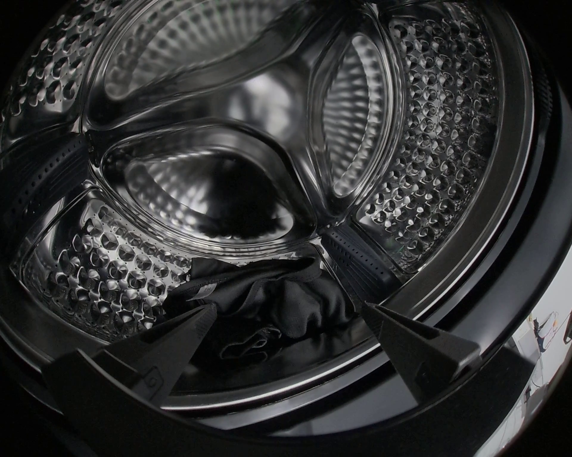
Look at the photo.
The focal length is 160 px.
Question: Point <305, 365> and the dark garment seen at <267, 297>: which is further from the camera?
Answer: It's the dark garment seen at <267, 297>.

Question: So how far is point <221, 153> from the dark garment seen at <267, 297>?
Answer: Straight line: 6.8 inches.

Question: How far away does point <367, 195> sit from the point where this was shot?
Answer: Point <367, 195> sits about 11.2 inches away.

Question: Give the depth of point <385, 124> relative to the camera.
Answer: About 8.5 inches from the camera.

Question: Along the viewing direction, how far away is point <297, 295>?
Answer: Close to 5.0 inches.

